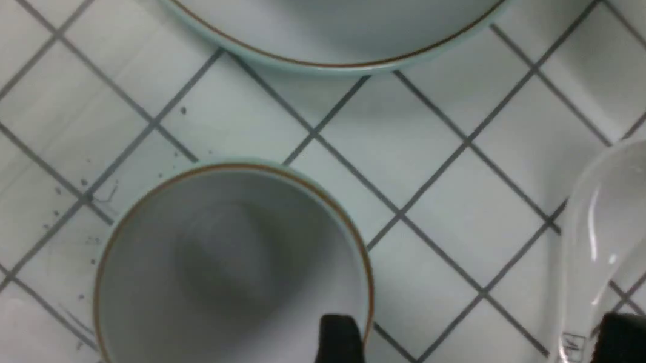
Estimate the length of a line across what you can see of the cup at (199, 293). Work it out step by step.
Real size ~ 7.2 cm
Edge pixels: (95, 293), (367, 293)
Apparent size = 367 - 95 = 272 px
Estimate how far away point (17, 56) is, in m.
0.21
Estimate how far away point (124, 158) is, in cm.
21.3
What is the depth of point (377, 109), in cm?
22.0
